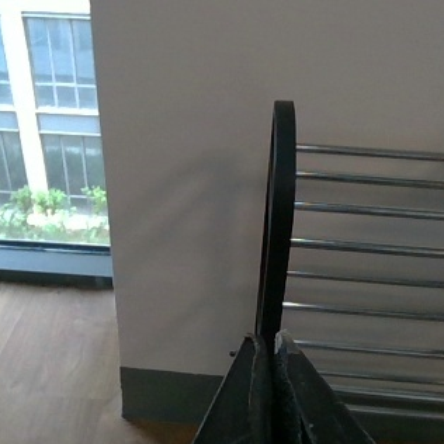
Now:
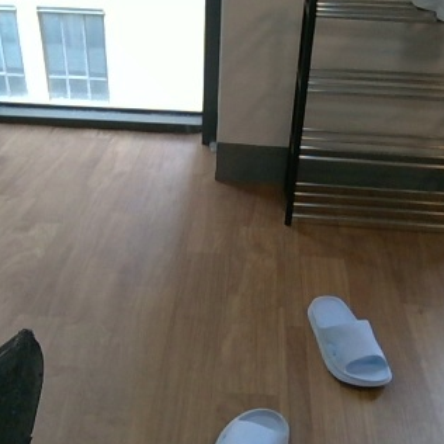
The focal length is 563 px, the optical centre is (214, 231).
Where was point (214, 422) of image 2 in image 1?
hidden
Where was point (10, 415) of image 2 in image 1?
on the gripper
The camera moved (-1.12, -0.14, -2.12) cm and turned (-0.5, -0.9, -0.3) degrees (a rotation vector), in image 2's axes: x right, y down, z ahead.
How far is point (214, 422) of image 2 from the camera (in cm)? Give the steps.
In image 1: hidden, so can't triangulate
Estimated depth ≈ 79.0 cm
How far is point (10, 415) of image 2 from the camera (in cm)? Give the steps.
In image 1: it moves with the camera, so can't triangulate
Estimated depth ≈ 8.7 cm
